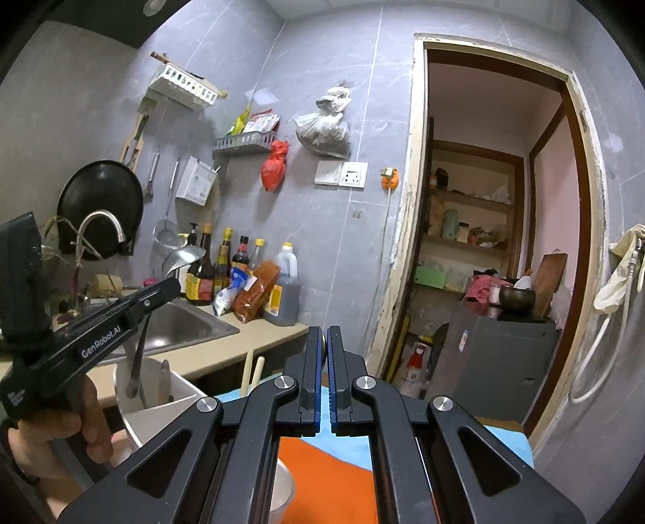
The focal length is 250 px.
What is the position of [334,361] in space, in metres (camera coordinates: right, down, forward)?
(0.005, 0.035, 0.091)

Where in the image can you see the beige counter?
(242, 346)

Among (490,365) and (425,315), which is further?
(425,315)

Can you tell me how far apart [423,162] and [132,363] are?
0.85m

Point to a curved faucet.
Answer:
(80,234)

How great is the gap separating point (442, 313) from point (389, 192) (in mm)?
1405

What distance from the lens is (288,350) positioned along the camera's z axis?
804 millimetres

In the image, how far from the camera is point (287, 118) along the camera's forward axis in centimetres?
85.6

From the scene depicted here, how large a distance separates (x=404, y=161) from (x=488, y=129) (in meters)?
1.64

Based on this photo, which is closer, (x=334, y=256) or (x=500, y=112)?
(x=334, y=256)

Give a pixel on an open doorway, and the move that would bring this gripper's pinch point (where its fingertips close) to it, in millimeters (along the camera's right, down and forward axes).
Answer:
[496, 225], offset (1447, -393, 1511)

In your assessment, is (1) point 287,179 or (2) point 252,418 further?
(1) point 287,179

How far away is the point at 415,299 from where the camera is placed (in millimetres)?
1844

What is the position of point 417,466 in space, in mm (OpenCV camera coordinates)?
(23, 48, 42)

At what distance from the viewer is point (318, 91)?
799 millimetres

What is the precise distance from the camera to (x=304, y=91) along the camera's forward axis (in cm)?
82.7

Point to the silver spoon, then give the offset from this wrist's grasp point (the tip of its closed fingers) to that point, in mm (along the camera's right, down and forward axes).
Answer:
(184, 258), offset (-119, -46, 63)

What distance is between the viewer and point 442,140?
1687mm

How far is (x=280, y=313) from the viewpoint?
0.73 metres

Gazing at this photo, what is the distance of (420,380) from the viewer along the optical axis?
1.46m

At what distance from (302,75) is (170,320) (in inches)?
43.28

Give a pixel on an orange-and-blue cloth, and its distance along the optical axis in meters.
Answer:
[323, 468], 0.228 meters

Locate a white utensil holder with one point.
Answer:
[161, 415]
